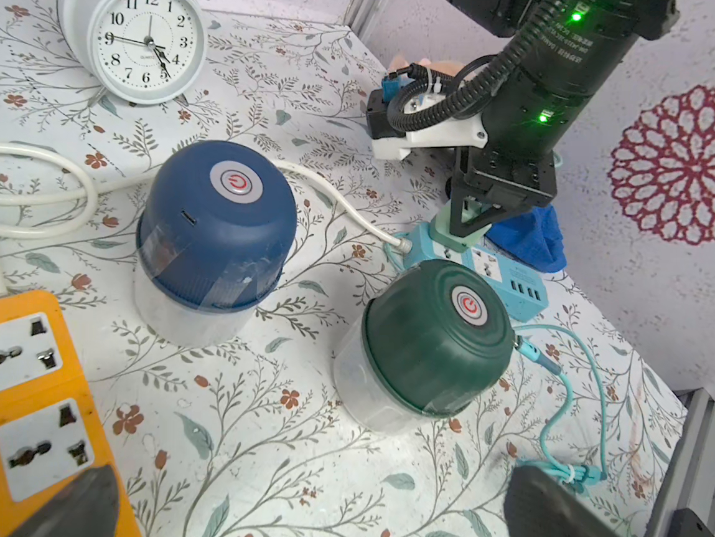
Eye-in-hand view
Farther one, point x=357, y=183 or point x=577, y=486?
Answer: Point x=357, y=183
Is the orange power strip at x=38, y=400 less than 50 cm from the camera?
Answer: Yep
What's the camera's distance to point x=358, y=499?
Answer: Around 27.8 cm
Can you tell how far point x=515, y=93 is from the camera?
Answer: Around 29.1 cm
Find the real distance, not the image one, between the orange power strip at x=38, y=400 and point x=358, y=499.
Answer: Around 19.4 cm
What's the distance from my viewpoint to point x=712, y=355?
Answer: Around 56.0 cm
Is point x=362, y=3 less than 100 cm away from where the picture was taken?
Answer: Yep
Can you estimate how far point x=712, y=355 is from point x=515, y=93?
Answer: Around 47.4 cm
